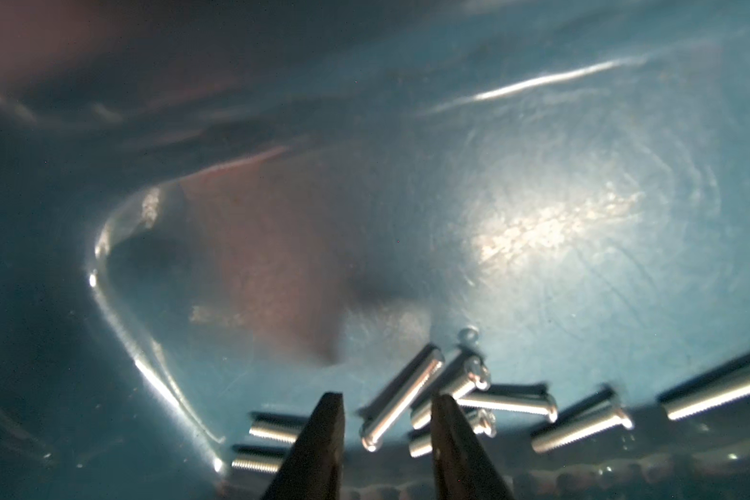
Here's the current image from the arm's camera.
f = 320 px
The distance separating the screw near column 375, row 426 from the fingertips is 3 cm.
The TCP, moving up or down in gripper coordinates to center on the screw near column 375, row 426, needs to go 3 cm down.
